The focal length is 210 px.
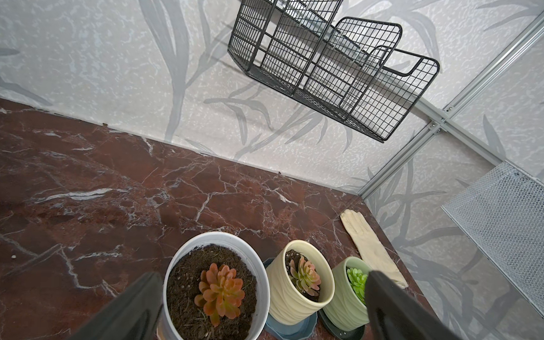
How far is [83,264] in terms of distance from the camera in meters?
0.290

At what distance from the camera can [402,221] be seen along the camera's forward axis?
2.711 feet

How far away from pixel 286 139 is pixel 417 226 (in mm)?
554

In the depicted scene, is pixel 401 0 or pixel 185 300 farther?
pixel 401 0

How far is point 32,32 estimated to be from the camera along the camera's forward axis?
352 mm

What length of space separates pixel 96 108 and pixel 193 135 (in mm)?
224

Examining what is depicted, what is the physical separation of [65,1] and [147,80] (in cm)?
16.4

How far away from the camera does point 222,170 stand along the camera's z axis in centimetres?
57.2

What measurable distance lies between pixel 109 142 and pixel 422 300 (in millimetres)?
914

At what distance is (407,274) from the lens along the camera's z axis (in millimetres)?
702

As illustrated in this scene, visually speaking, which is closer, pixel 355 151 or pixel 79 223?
pixel 79 223

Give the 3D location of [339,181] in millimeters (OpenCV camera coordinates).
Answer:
(273, 42, 882)

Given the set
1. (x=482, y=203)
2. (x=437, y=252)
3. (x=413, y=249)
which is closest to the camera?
(x=482, y=203)

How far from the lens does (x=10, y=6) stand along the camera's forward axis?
325mm

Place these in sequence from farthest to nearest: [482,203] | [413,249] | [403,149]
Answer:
[403,149], [413,249], [482,203]

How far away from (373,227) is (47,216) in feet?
2.835

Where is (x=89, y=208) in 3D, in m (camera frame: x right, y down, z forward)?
(-0.305, 0.060, 0.339)

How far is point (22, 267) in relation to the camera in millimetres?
255

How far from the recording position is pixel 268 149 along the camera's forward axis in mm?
678

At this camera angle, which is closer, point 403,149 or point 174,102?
point 174,102

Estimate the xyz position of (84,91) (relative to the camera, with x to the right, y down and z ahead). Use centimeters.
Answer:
(-41.2, -16.1, 43.6)

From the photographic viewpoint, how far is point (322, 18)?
0.443 m

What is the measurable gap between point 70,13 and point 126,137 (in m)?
0.230
